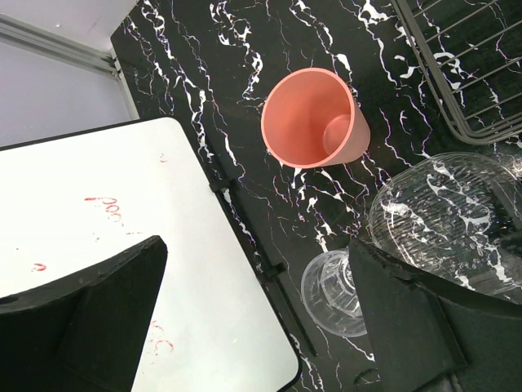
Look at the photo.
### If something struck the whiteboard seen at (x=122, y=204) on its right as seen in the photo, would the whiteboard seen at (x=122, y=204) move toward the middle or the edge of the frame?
The edge.

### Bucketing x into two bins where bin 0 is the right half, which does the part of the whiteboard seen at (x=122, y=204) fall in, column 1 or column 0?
Column 1.

